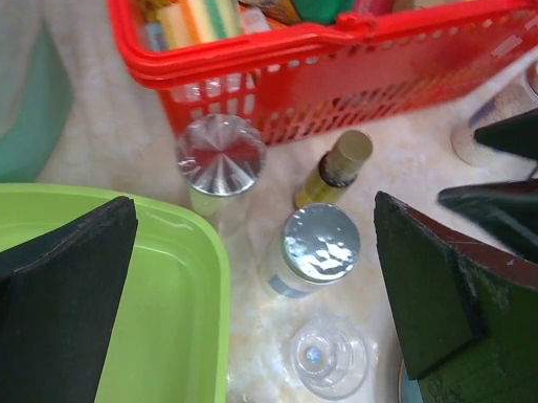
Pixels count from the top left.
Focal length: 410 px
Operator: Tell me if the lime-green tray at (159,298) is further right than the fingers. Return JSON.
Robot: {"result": false}
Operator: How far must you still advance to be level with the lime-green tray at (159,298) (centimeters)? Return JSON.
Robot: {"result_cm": 6.6}
